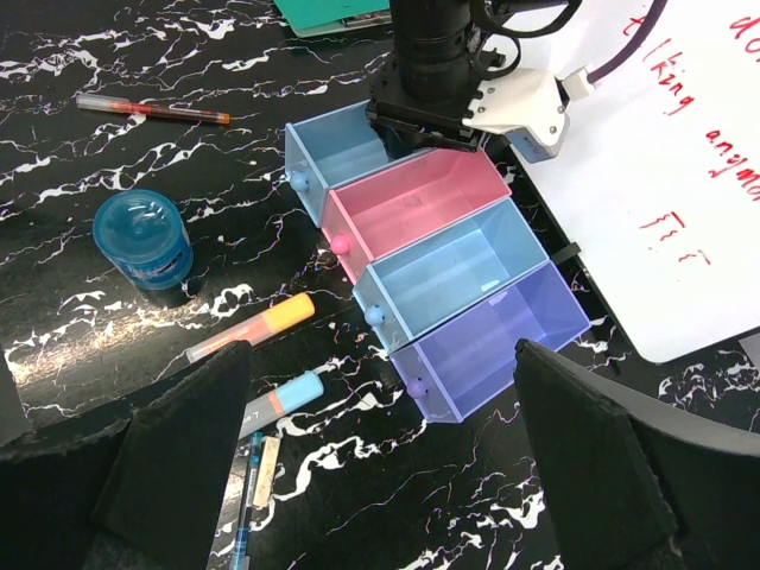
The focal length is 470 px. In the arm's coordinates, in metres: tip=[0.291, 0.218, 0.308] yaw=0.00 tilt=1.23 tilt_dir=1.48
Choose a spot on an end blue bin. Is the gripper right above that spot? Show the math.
End blue bin: pixel (455, 368)
Where the gripper would land: (300, 419)
Error right in the image ≈ 0.150 m
Error up in the image ≈ 0.050 m
Image right, in the arm's axes = (cos(yaw), sin(yaw)) = (cos(0.00), sin(0.00)) = (1.000, 0.000)
Image up, in the arm's axes = (-sin(yaw), cos(yaw)) = (0.000, 1.000)
Move = error right × image right + error up × image up = 0.150 × (1.000, 0.000) + 0.050 × (0.000, 1.000) = (0.150, 0.050) m
Goal = tip + move = (0.291, 0.218) + (0.150, 0.050) = (0.441, 0.268) m
Length of the move = √(0.150² + 0.050²) = 0.158 m
Lined up (within 0.02 m)? 0.158 ≥ 0.02, so no
